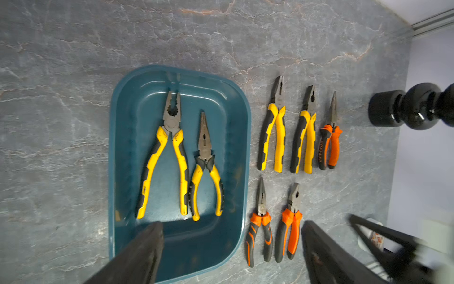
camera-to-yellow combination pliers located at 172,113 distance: 23.7cm
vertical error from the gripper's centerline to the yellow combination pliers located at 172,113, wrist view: Up: 1.5cm
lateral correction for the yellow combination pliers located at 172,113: Left: 8.4cm
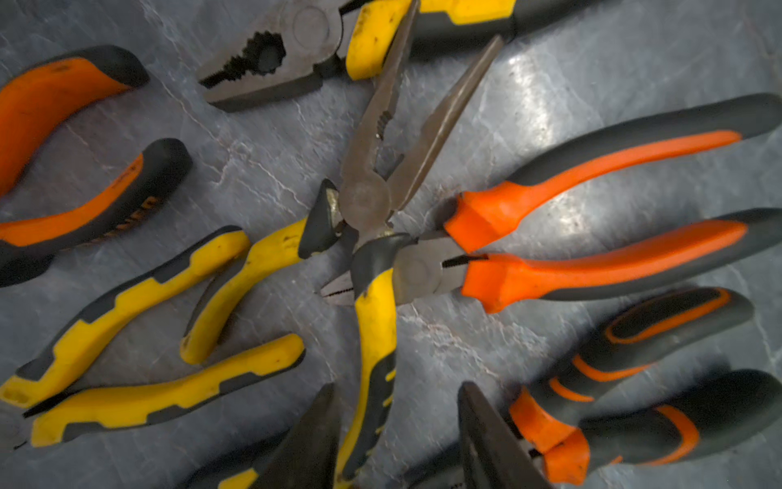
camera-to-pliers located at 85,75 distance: 9.7cm
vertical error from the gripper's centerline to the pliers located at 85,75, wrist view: Up: 9.3cm
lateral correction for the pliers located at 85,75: Left: 10.9cm
